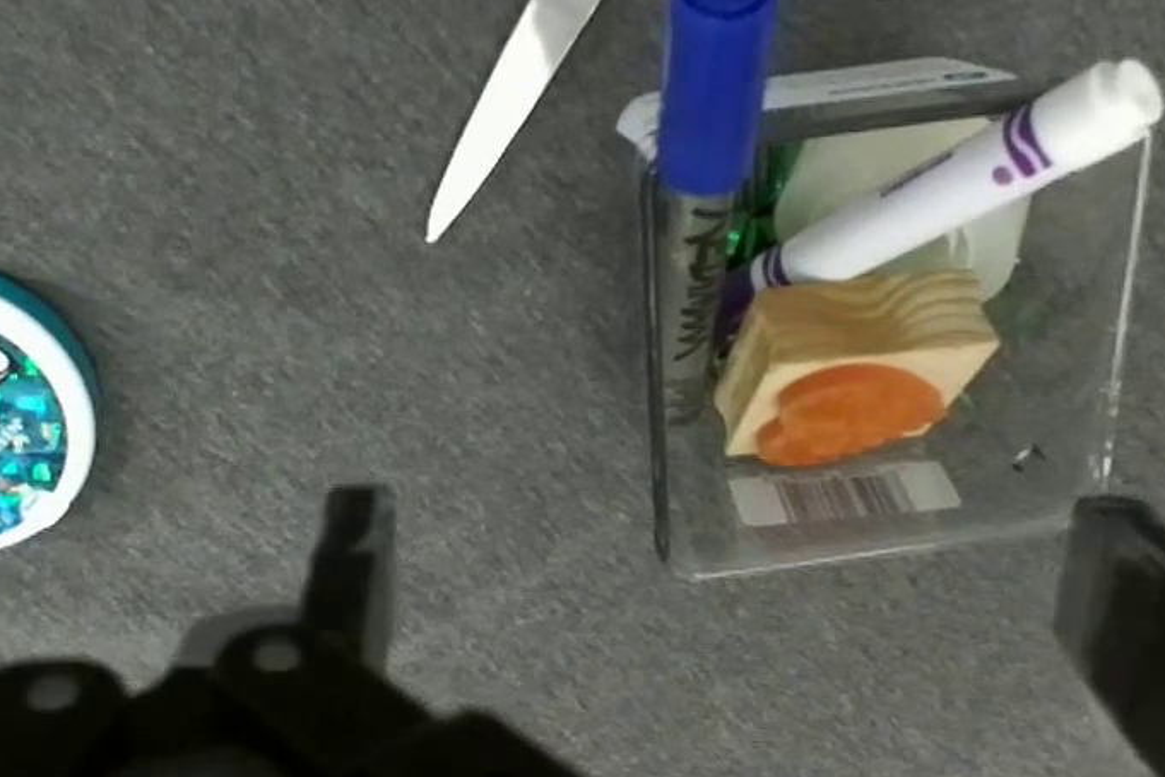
Q: What's the z-distance of the blue marker at 722,9 from the camera? Use inches. Tell me briefly.
A: Its depth is about 7.1 inches.
Q: Ignore everything else; how wide is the wooden block at 859,351? Use inches. Tell me briefly.
A: Just about 2.4 inches.
